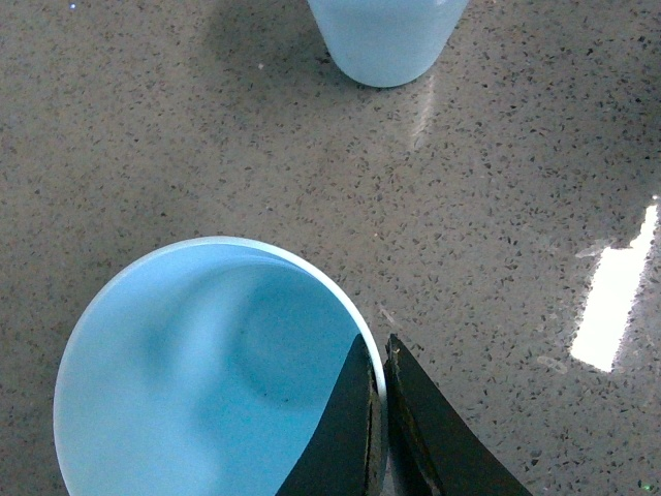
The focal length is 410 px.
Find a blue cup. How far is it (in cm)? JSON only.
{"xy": [208, 383], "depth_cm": 14.7}
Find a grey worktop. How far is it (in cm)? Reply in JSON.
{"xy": [156, 135], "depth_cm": 20.9}
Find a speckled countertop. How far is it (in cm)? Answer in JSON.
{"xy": [516, 186], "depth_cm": 18.8}
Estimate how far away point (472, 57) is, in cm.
19.6
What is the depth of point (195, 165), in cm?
20.5
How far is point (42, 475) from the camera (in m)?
0.199
